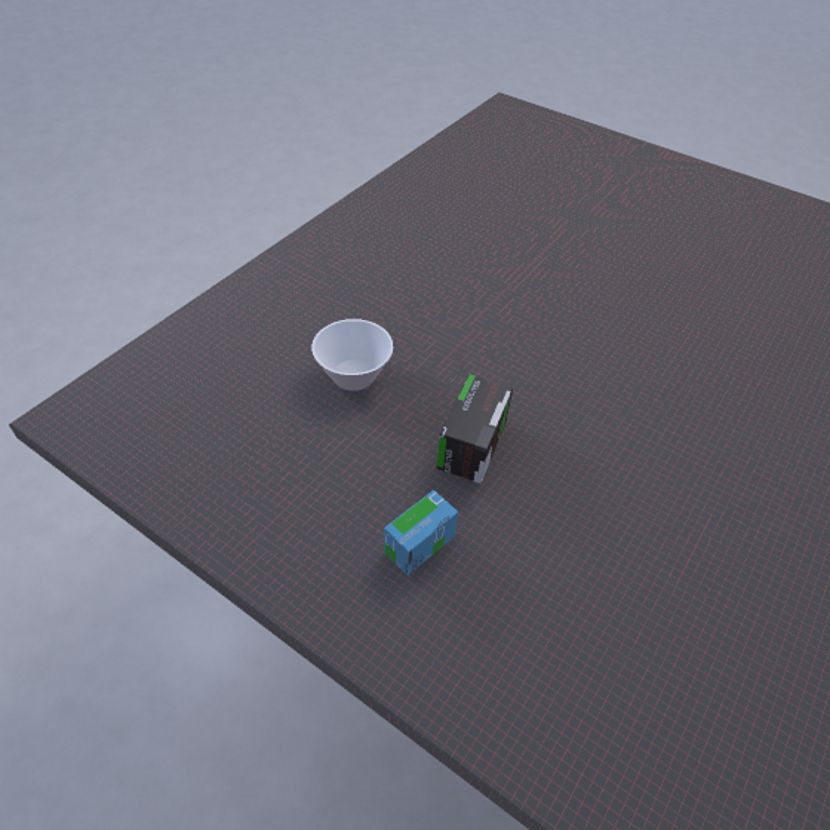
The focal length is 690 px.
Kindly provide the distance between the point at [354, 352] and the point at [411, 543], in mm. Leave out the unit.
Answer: 319
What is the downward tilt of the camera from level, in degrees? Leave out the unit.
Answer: 49
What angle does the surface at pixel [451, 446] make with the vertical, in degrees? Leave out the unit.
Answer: 1
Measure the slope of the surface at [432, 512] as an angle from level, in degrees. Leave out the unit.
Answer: 0
